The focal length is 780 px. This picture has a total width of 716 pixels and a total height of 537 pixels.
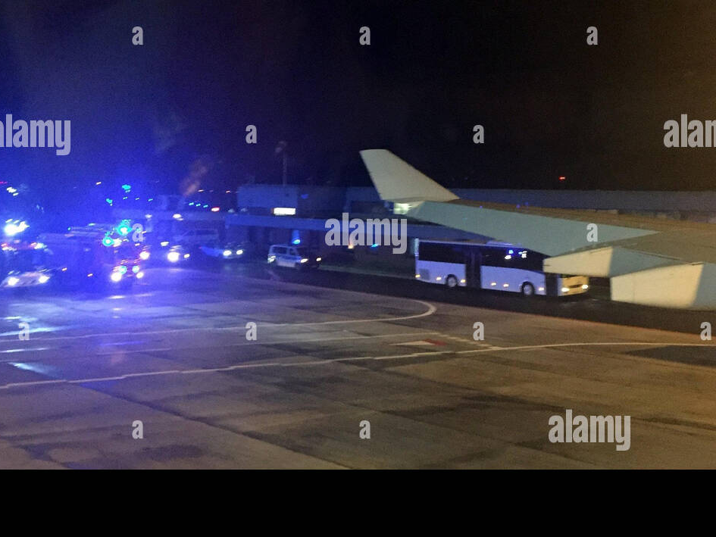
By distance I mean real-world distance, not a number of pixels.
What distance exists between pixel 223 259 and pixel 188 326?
30639 millimetres

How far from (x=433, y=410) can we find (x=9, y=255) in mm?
20846

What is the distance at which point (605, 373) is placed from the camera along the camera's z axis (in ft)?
59.2

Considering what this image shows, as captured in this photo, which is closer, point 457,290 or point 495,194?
point 457,290

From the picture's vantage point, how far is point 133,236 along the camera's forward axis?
39.0 meters

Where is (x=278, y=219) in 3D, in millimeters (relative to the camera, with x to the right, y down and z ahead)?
(-5749, -3560, 56718)

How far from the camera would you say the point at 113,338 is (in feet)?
71.9

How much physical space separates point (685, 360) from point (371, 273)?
28987 millimetres

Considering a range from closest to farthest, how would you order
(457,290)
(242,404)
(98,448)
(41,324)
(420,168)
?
(98,448)
(242,404)
(41,324)
(457,290)
(420,168)

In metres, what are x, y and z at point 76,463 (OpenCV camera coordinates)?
(-3.83, 2.66, 10.70)

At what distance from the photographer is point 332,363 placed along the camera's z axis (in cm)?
1880

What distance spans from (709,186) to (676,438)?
1615 inches

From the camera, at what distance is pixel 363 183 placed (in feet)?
226

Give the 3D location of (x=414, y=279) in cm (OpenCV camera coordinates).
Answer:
(316, 64, 4410)

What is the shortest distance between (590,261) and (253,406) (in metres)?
7.48

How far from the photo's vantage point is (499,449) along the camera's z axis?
11721 mm

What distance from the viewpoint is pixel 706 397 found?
611 inches

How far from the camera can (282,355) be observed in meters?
19.8

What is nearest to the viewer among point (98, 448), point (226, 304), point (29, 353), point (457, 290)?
point (98, 448)

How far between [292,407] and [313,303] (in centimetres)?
1688

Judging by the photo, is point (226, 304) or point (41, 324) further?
point (226, 304)

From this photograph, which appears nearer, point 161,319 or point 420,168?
point 161,319

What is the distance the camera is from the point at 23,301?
2972cm
